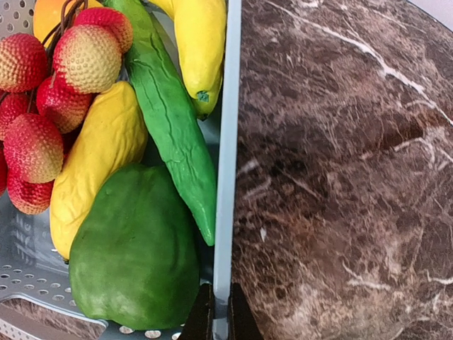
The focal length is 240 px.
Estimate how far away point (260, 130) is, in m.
0.17
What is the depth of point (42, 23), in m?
0.13
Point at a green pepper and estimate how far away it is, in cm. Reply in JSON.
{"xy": [134, 262], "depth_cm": 9.7}
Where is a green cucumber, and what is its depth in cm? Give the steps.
Location: (170, 127)
Endpoints: (146, 127), (195, 109)
Size in pixels = √((195 − 146)² + (127 − 109)²) = 52 px
Actual size ≈ 2.7 cm
Distance from the camera = focal length × actual size / size in pixels = 240 × 2.7 / 52 = 12.5 cm
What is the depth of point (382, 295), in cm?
15.5
